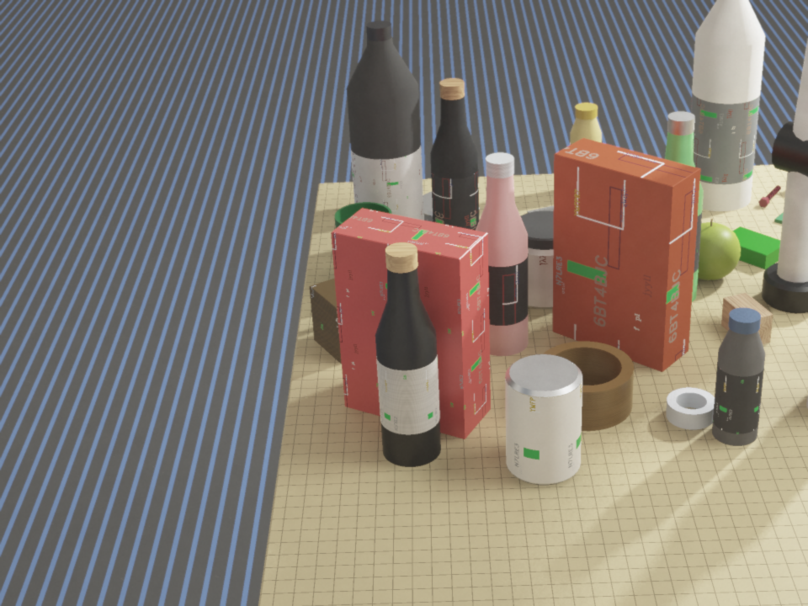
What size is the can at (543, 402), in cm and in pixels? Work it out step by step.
Actual size ≈ 12.6 cm
Endpoints: (543, 354), (543, 484)
Size in pixels = 484 - 354 = 130 px
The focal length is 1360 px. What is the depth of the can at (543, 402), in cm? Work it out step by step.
Distance = focal length · actual size / size in pixels = 1360 · 12.6 / 130 = 131.8 cm
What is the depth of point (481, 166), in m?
3.90
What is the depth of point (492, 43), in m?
4.84
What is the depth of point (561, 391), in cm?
127.7
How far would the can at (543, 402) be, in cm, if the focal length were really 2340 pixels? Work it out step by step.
Distance = focal length · actual size / size in pixels = 2340 · 12.6 / 130 = 226.8 cm
